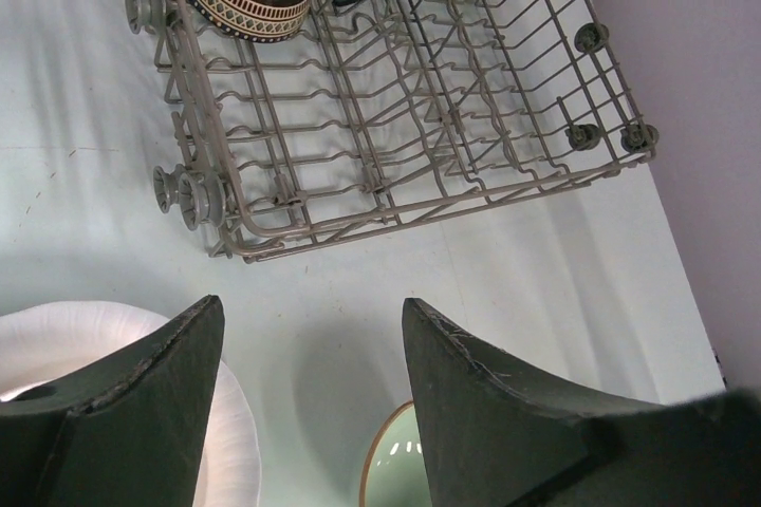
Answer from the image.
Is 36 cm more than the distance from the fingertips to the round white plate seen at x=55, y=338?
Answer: Yes.
